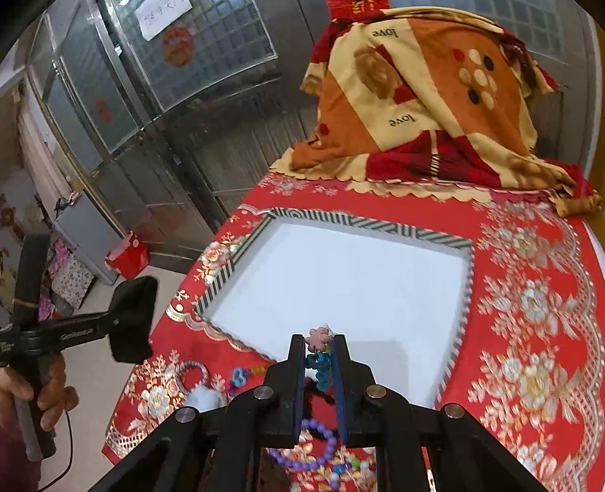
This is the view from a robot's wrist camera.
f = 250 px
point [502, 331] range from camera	21.2cm
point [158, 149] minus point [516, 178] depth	68.2cm
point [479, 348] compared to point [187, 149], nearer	point [479, 348]
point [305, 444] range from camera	19.9cm
